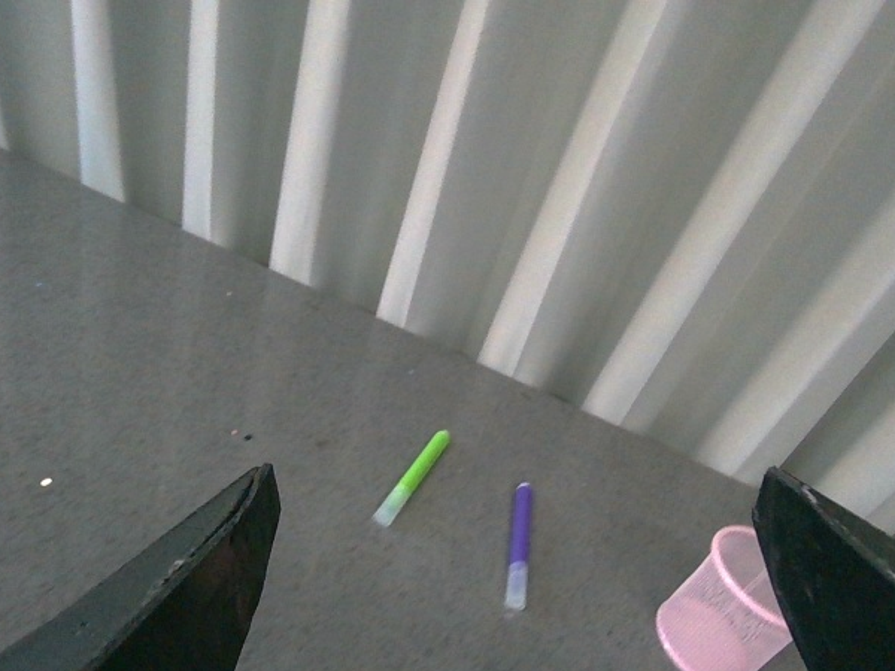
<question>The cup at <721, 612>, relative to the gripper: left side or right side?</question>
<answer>Should be right.</answer>
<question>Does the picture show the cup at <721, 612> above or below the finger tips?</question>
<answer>In the picture, the cup at <721, 612> is below the finger tips.</answer>
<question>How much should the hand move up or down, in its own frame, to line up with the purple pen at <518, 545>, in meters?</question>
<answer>Move 0.316 meters down.</answer>
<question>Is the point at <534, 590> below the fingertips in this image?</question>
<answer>Yes.</answer>
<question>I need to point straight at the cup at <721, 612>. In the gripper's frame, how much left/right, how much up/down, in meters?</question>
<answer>Move the gripper 0.181 meters right and 0.299 meters down.</answer>
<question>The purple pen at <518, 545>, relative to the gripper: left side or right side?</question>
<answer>Should be right.</answer>
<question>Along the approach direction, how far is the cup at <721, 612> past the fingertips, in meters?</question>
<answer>0.204 meters forward.</answer>
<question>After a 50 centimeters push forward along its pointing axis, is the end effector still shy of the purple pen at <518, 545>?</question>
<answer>No.</answer>
